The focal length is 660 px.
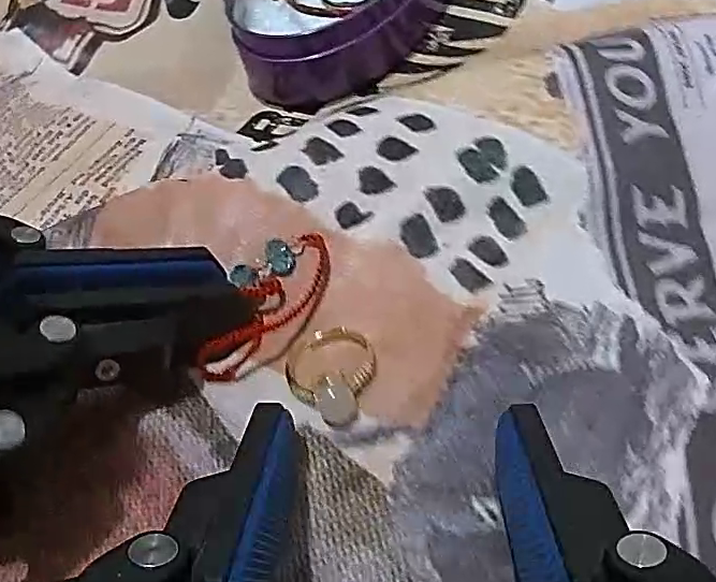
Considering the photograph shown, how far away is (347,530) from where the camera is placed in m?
0.114

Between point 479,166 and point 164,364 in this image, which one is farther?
point 479,166

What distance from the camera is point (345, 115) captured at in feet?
0.580

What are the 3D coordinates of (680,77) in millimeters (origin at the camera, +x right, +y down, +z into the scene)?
(96, -63, 175)

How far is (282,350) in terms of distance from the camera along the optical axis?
139mm

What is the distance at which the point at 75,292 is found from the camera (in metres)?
0.125

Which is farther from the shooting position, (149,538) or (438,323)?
(438,323)

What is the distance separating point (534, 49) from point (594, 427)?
134 millimetres

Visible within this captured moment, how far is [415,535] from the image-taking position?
0.370 feet

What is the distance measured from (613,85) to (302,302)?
0.107m

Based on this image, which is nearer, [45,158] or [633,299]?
[633,299]

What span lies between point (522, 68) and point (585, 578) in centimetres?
14.7

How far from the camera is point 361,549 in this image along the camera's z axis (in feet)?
0.367

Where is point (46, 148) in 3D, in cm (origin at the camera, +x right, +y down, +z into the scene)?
(-12.2, -5.4, 23.5)

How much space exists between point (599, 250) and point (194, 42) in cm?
20.0

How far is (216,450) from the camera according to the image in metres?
0.125

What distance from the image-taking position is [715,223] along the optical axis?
0.155 meters

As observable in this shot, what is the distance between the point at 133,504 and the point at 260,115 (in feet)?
0.528

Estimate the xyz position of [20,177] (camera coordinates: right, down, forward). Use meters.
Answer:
(-0.128, -0.042, 0.226)

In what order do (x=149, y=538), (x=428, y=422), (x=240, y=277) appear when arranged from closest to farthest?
(x=149, y=538)
(x=428, y=422)
(x=240, y=277)

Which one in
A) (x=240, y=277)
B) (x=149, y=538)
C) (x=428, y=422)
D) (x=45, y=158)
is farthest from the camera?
(x=45, y=158)

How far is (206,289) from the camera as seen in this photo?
0.457 feet

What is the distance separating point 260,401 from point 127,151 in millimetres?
140
